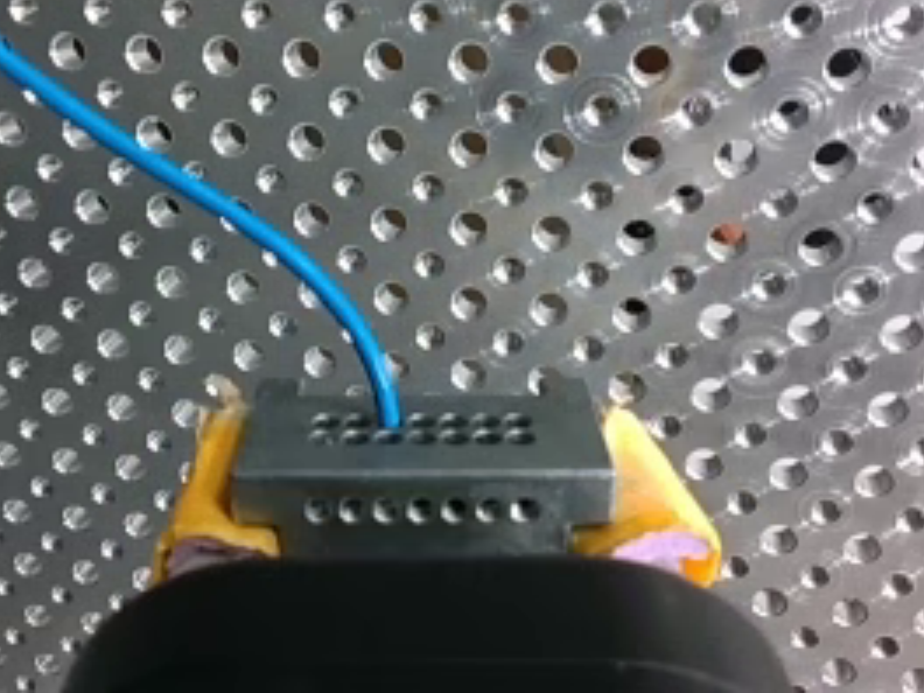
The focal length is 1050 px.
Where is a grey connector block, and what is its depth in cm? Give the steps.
Pixel: (467, 484)
Opposite edges: (236, 469), (610, 469)
Apparent size = 610 - 236 = 374 px
True size ≈ 4.0 cm
Distance from the camera = focal length · true size / apparent size = 1050 · 4.0 / 374 = 11.2 cm
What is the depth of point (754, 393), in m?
0.258
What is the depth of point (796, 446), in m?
0.262
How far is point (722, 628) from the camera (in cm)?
8.0
